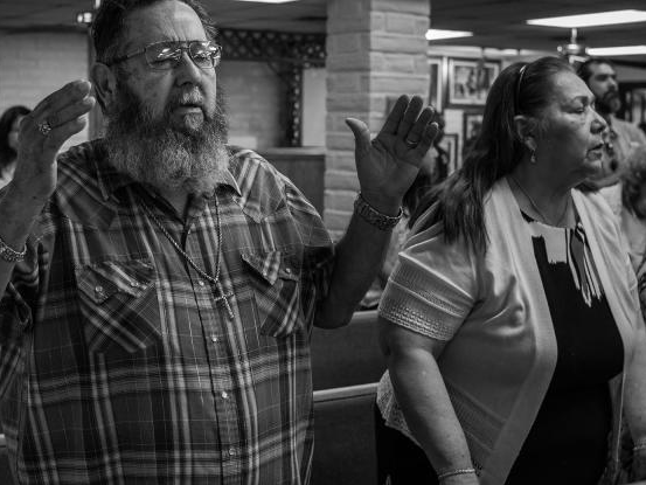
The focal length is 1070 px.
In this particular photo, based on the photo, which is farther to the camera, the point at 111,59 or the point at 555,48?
the point at 555,48

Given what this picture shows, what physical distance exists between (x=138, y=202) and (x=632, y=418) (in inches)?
45.4

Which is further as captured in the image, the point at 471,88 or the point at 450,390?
the point at 471,88

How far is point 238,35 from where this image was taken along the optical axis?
1104cm

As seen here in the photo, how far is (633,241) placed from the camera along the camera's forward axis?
15.4 feet

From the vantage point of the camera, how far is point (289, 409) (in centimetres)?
178

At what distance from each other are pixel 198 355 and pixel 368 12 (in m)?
4.53

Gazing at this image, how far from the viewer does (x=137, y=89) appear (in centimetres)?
172

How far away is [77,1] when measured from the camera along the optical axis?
8314 mm

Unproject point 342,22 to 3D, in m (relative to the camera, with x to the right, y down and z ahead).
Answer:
(0.11, -1.24, 6.07)

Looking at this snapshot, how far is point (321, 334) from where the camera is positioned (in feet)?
13.2

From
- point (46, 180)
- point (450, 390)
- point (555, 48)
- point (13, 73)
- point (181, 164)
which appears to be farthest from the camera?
point (555, 48)

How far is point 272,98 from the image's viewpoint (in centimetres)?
1295

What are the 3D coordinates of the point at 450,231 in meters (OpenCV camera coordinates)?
(0.25, -0.02, 2.10)

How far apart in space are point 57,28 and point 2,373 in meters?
9.40

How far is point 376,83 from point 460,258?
3939mm

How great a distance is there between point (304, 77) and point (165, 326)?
11663mm

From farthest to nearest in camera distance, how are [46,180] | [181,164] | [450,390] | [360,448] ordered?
[360,448]
[450,390]
[181,164]
[46,180]

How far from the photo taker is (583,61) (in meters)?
5.35

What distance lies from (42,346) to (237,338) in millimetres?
303

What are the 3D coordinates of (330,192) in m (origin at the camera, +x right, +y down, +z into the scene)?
(0.04, -0.29, 6.20)

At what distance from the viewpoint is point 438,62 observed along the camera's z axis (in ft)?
45.8

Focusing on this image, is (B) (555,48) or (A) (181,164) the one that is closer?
(A) (181,164)
